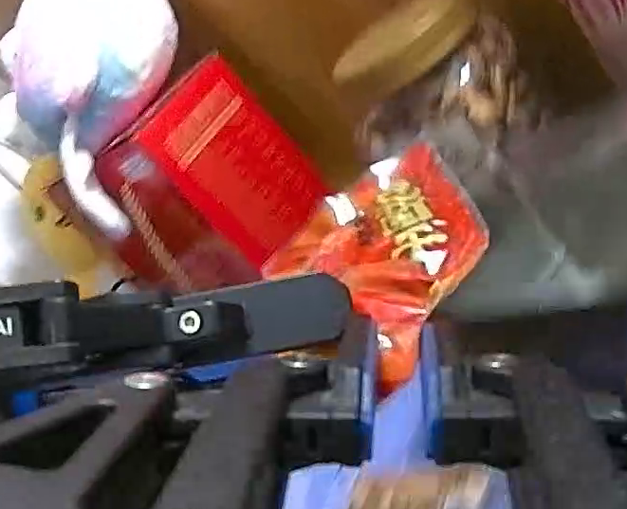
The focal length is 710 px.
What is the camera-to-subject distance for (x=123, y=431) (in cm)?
8.1

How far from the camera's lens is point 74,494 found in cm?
6.9

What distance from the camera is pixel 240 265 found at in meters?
0.485

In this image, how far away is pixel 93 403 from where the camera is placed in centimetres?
8.7

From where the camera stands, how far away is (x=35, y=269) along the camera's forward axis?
85.5 centimetres

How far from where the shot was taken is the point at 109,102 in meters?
0.443

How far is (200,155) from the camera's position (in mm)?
466

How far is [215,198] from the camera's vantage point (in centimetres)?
46.9
